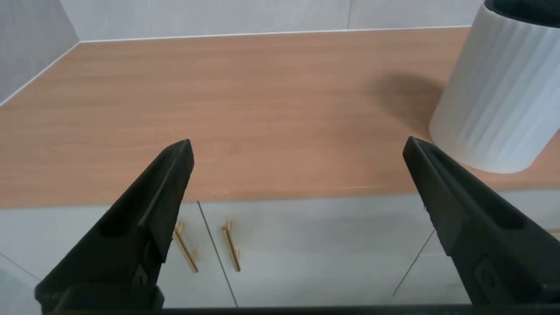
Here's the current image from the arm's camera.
I'd like the distance from the camera to the holder near (507, 87). Measure in centimeters. Answer: 34.3 cm
Measure how much further back the spot at pixel (284, 35) is relative to the spot at pixel (399, 171). Measure in centimeters. Answer: 41.2 cm
How far away from the viewer does the spot at pixel (324, 128) sit, in centimeters? Answer: 49.9 cm
which one closer to camera, the spot at pixel (332, 28) or the spot at pixel (480, 123)? Answer: the spot at pixel (480, 123)
Checking: how far is the spot at pixel (222, 287) from my camera right now, in centimeters? Answer: 67.7 cm
I want to know how far the spot at pixel (428, 260) is from the camera. Measure in centimeters. Answer: 62.1 cm
